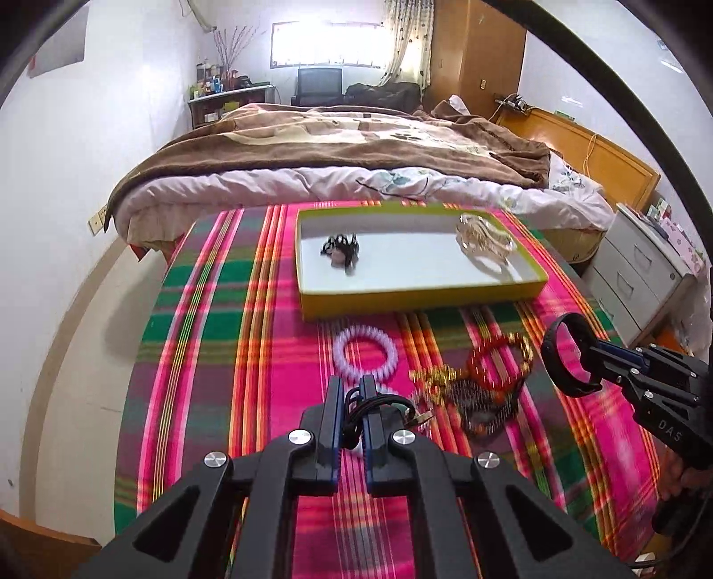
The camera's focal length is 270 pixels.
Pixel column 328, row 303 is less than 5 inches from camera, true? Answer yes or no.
No

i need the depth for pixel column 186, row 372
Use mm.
197 millimeters, roughly.

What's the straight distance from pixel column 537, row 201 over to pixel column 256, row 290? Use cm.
My estimate is 90.7 centimeters.

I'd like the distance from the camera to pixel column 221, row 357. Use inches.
It's about 8.3 inches away.

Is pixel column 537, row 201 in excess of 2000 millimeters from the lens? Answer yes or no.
No

